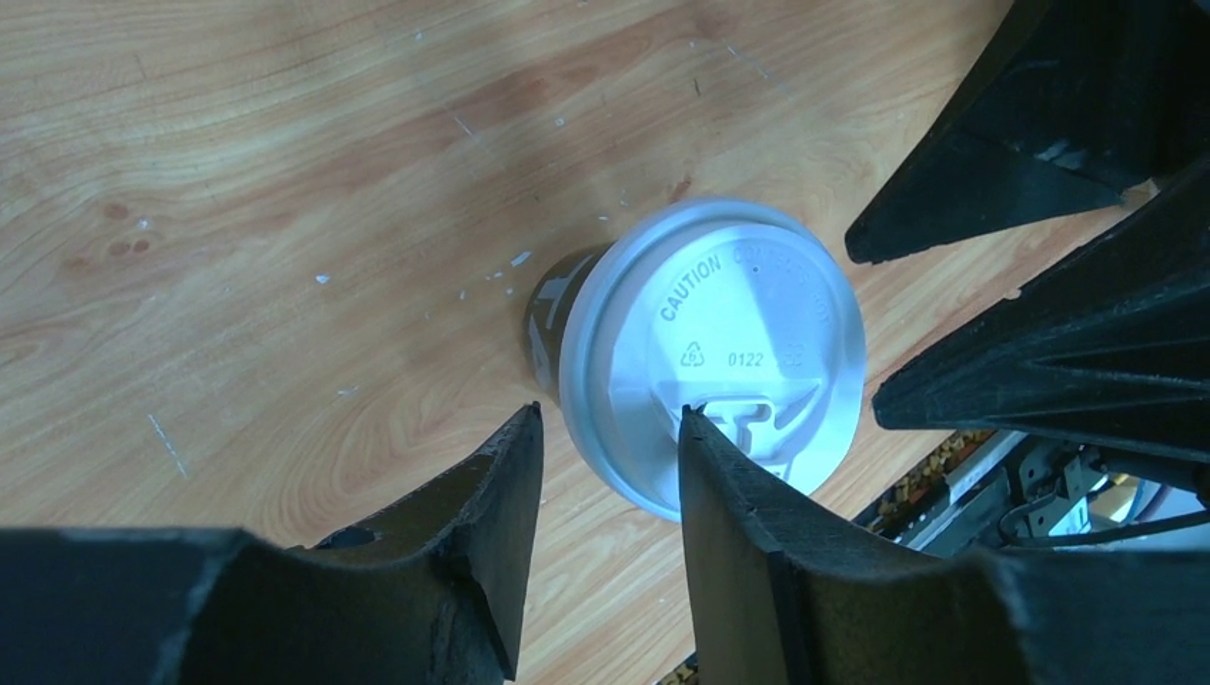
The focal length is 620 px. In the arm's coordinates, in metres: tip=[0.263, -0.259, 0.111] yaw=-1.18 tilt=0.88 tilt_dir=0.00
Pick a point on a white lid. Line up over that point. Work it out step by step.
White lid: pixel (717, 317)
Spot straight below the gripper: (610, 420)
Gap right in the picture ≈ 0.026 m
Gap up in the picture ≈ 0.025 m
Picture right, in the arm's axes = (cos(yaw), sin(yaw)) = (cos(-1.18), sin(-1.18)) = (0.381, -0.925)
Picture up, in the arm's axes = (-sin(yaw), cos(yaw)) = (0.925, 0.381)
Move = gap right × picture right + gap up × picture up = 0.026 × (0.381, -0.925) + 0.025 × (0.925, 0.381) = (0.033, -0.015) m
Target = tip + move = (0.263, -0.259) + (0.033, -0.015) = (0.296, -0.274) m
Length of the move = √(0.033² + (-0.015)²) = 0.036 m
Already lined up (within 0.02 m)? 0.036 ≥ 0.02, so no
